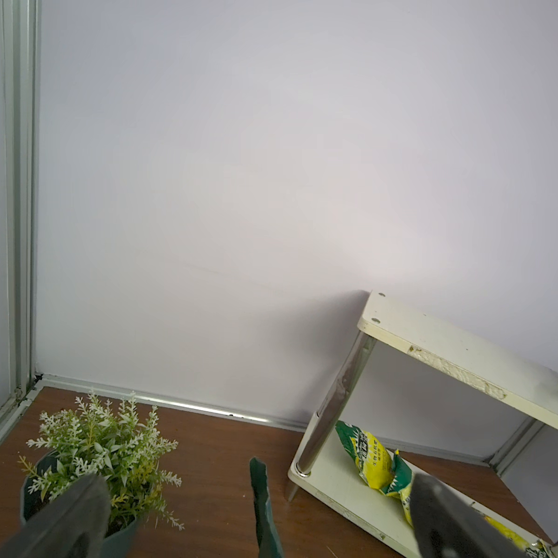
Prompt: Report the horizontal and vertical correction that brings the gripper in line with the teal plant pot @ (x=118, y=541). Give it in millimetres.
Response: left 141; down 268

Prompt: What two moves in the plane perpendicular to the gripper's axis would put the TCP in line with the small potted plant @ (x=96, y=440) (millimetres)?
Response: left 167; down 187

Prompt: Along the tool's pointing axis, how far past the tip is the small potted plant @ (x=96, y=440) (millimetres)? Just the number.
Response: 173

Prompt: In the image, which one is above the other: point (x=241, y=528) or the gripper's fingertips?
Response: the gripper's fingertips

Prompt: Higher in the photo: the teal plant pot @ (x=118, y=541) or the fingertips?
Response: the fingertips

